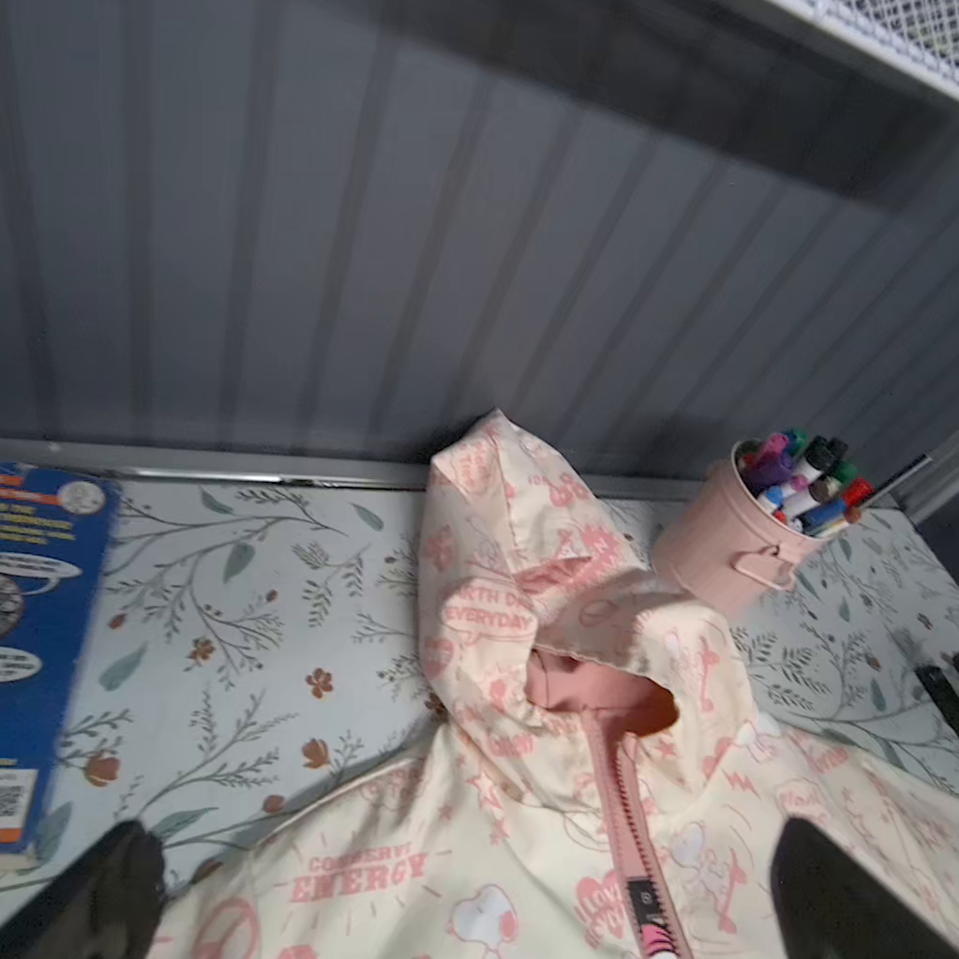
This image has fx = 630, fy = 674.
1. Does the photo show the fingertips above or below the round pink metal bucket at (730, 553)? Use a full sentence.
In the photo, the fingertips are below the round pink metal bucket at (730, 553).
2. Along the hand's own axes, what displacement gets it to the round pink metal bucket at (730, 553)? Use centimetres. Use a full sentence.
It's 20.7 cm to the right, 16.8 cm down and 34.4 cm forward in the gripper's frame.
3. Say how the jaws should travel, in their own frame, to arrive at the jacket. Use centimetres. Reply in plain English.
Should be 3.2 cm to the right, 23.7 cm down and 14.3 cm forward.
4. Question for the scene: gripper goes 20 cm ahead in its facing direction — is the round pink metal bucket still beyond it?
Yes.
